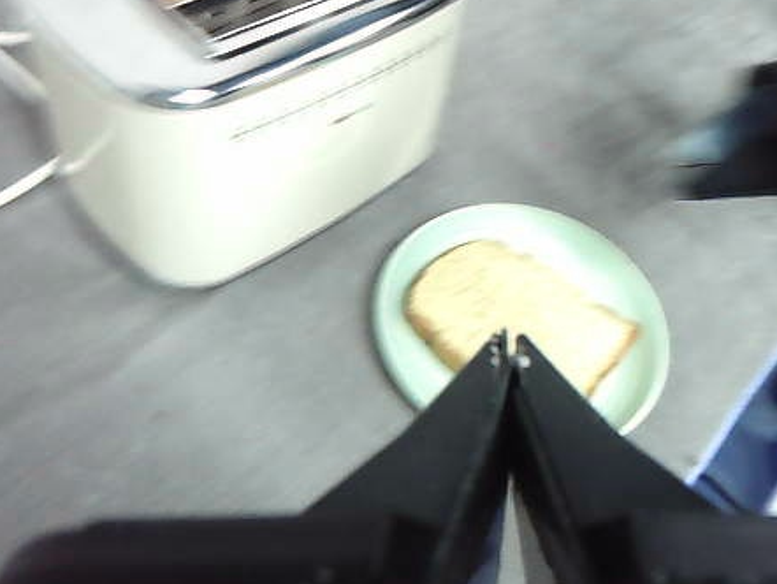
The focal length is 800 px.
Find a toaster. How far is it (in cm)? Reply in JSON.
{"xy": [227, 118], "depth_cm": 41.4}
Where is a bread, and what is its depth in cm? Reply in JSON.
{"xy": [486, 287], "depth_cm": 54.8}
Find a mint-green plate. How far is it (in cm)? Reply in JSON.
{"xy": [563, 243], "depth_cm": 62.0}
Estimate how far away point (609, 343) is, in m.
0.537
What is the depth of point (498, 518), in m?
0.110
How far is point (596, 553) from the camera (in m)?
0.066
